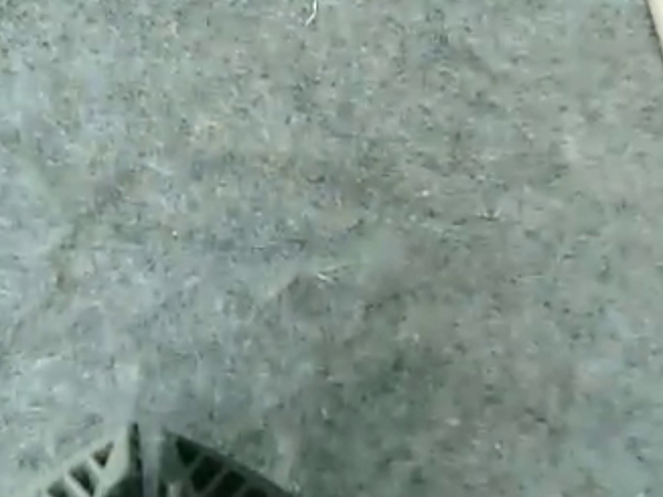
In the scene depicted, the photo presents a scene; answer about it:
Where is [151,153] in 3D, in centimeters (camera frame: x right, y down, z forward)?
(-3.8, -2.0, 19.1)

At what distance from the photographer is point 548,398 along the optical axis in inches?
7.36

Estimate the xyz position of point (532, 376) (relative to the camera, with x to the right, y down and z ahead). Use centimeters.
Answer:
(4.0, 2.6, 18.9)

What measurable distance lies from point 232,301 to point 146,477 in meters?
0.039

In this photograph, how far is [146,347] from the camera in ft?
0.567

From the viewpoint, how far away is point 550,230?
20.5cm

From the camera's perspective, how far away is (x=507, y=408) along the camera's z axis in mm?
184

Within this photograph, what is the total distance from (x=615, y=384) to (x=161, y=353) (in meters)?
0.091

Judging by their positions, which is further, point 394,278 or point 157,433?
point 394,278

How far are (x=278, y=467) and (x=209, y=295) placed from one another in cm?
3.7

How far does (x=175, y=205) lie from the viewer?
187 mm

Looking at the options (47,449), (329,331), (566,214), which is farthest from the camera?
(566,214)

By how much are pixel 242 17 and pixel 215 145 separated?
3.5 centimetres

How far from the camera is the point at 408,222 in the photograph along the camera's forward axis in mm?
198

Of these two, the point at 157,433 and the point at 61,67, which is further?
the point at 61,67

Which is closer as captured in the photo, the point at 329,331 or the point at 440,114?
the point at 329,331

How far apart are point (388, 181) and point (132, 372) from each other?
70 mm

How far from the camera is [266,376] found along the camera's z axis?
6.92 inches

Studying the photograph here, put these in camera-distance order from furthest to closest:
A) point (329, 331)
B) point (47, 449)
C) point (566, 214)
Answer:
point (566, 214)
point (329, 331)
point (47, 449)

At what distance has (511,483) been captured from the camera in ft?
0.583

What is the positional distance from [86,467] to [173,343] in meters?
0.057

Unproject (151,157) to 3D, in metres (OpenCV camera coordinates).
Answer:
(-0.038, -0.019, 0.191)

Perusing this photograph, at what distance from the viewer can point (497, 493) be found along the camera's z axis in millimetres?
176
